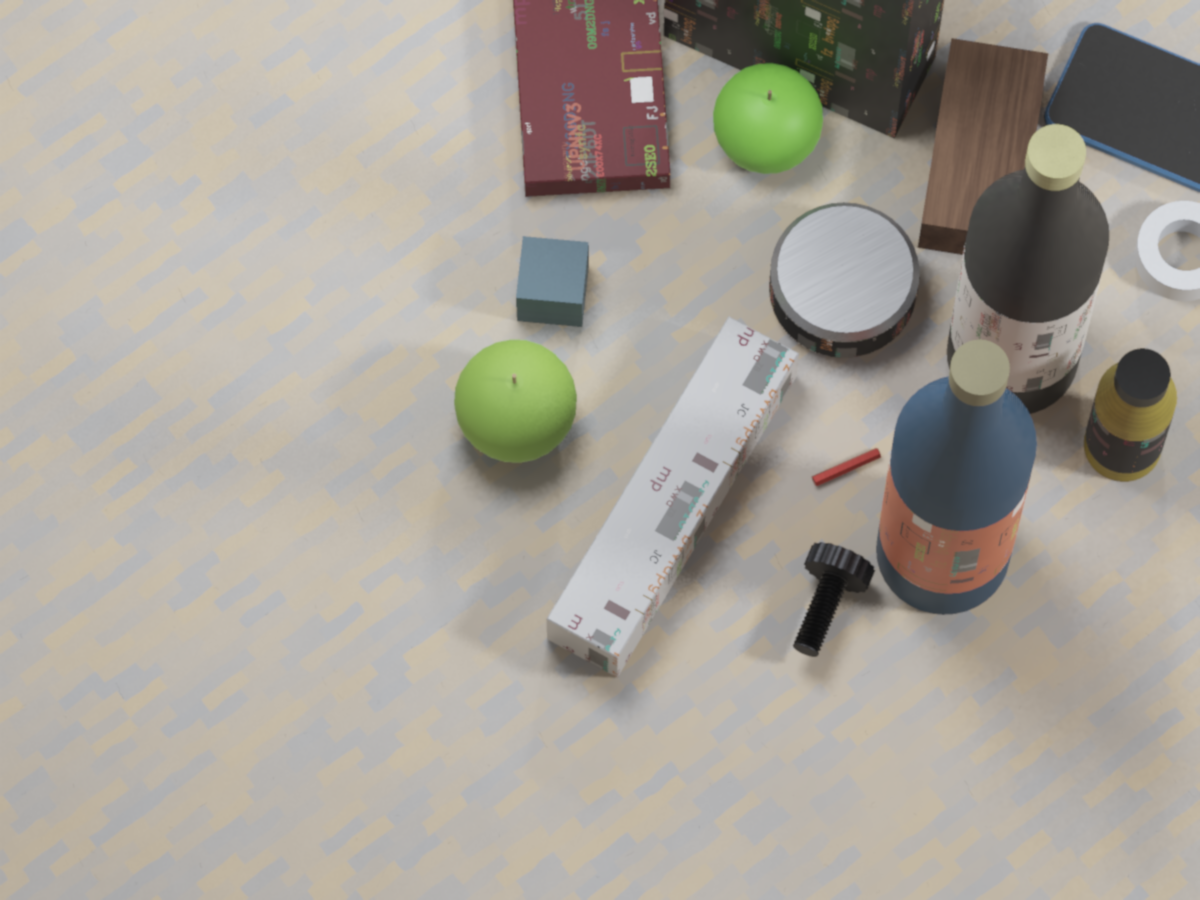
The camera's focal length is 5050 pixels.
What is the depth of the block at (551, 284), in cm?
294.6
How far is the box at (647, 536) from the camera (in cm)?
288.0
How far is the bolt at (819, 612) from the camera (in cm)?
281.5
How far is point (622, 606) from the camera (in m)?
2.799
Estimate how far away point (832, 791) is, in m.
2.805
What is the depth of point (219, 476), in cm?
286.6
